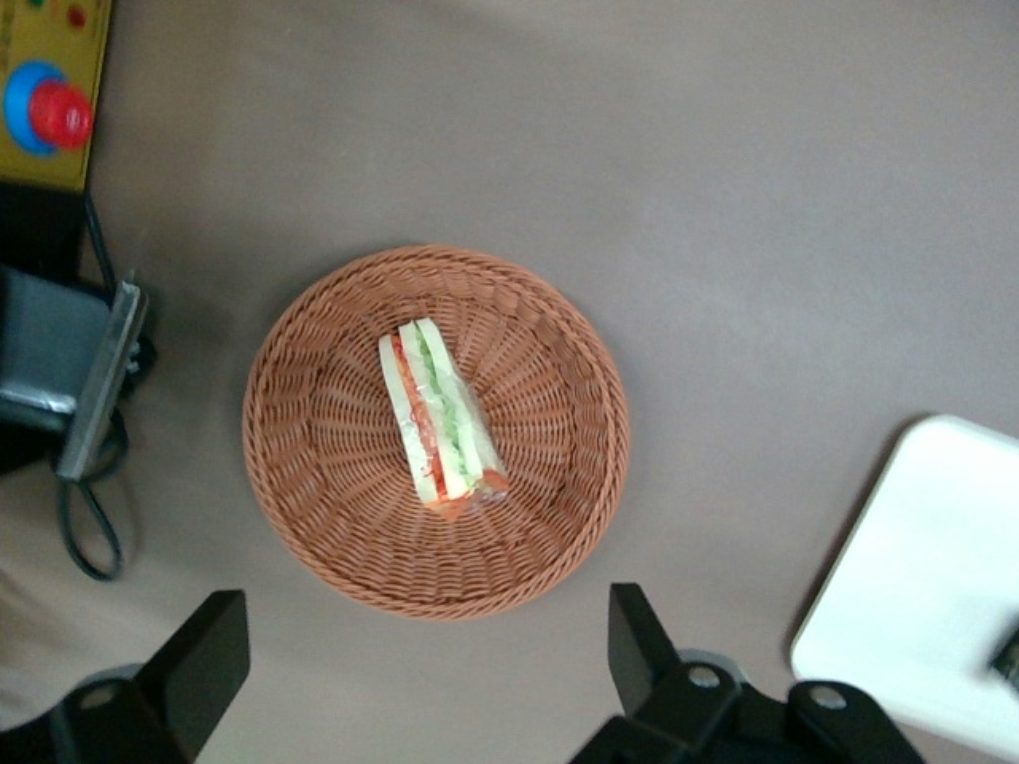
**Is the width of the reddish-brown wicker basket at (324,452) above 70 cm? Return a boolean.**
False

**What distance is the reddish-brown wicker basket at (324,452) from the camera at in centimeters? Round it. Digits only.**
51

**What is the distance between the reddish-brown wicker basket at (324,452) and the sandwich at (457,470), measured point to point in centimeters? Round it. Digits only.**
17

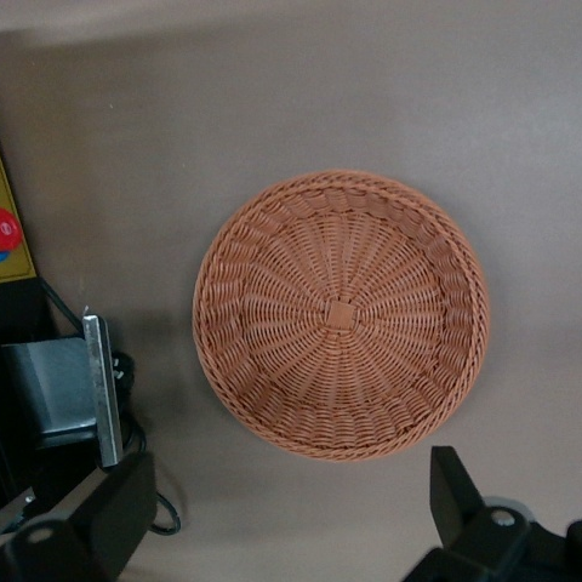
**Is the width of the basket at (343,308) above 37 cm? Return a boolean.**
False

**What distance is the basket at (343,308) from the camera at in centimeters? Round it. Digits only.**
51

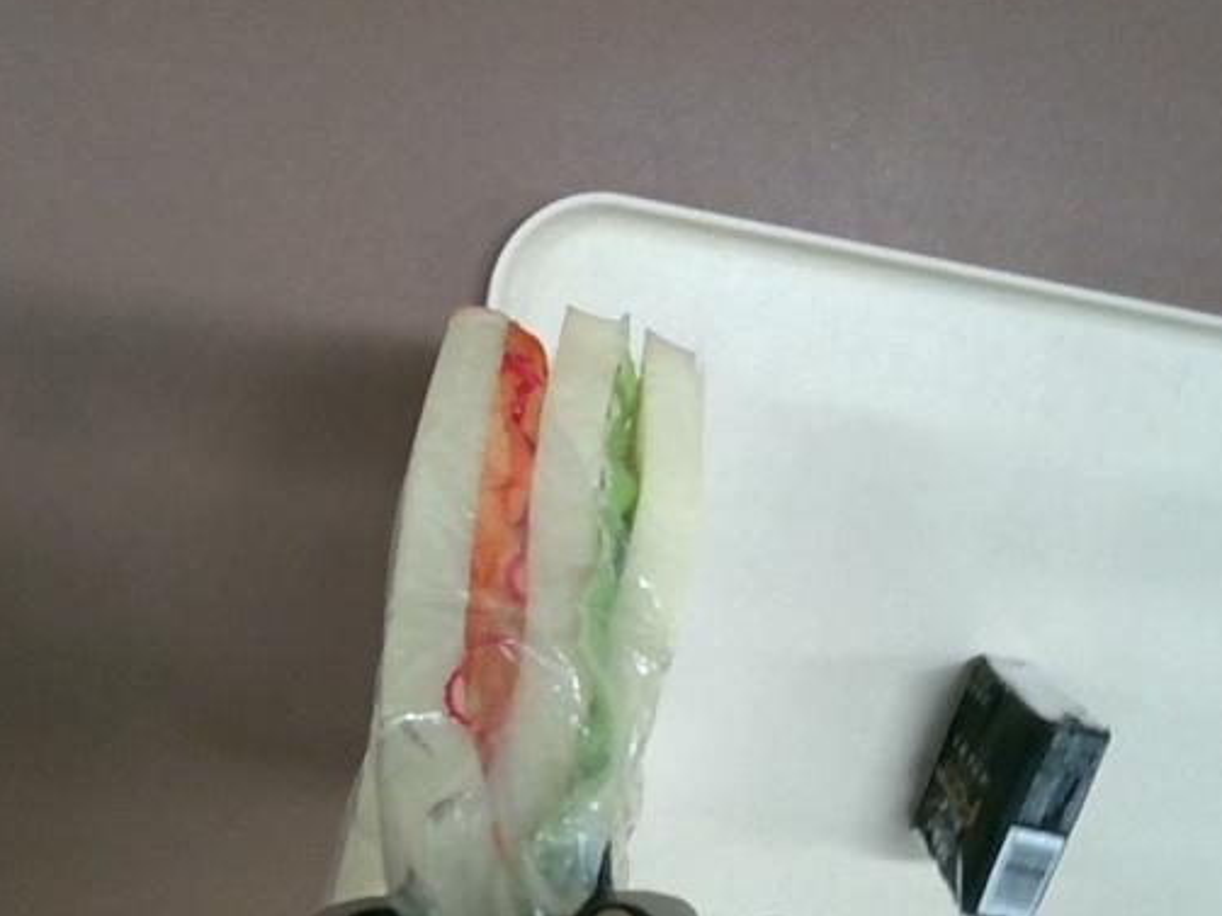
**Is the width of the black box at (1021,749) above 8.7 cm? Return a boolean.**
False

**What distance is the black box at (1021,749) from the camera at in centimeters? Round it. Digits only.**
30

